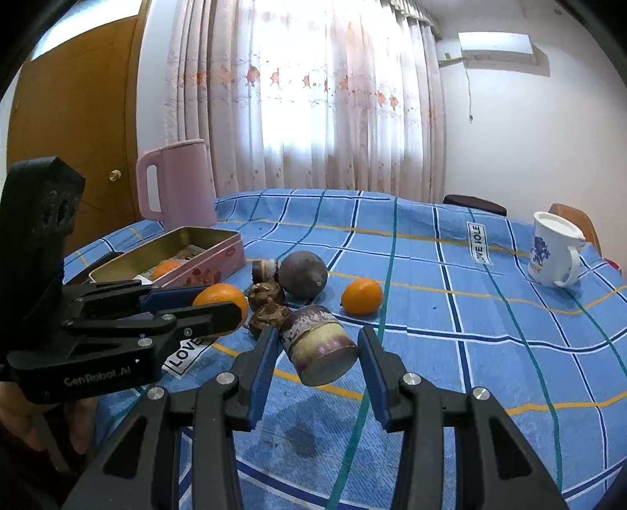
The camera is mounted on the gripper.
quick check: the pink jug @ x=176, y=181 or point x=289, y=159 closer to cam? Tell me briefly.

Looks like the pink jug @ x=176, y=181.

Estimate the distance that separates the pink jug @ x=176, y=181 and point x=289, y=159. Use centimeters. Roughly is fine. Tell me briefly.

Straight line: 95cm.

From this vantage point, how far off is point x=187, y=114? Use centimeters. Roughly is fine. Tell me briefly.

Maybe 80cm.

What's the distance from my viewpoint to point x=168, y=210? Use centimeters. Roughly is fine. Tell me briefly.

It's about 46cm away.

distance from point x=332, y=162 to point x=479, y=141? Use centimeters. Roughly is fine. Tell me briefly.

167cm

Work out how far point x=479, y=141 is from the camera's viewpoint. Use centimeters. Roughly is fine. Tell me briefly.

About 173cm.

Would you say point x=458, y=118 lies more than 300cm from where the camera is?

nope

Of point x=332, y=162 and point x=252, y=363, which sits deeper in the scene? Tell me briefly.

Point x=332, y=162 is the more distant one.

